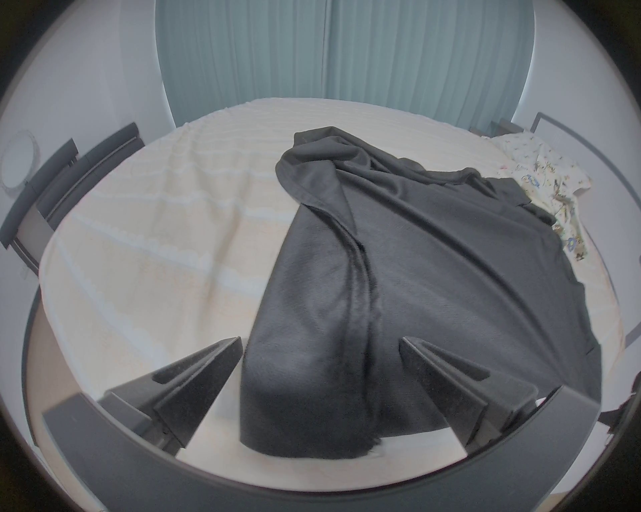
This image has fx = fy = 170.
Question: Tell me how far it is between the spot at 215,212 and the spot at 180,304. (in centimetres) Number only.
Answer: 10.0

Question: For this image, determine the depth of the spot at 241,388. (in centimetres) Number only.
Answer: 7.5

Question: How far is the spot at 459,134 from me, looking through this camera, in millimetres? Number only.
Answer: 627

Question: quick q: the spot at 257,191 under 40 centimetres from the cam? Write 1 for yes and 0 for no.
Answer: 1

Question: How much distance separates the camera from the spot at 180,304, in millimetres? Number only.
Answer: 104

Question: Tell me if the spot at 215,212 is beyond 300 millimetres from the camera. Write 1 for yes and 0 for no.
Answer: 0

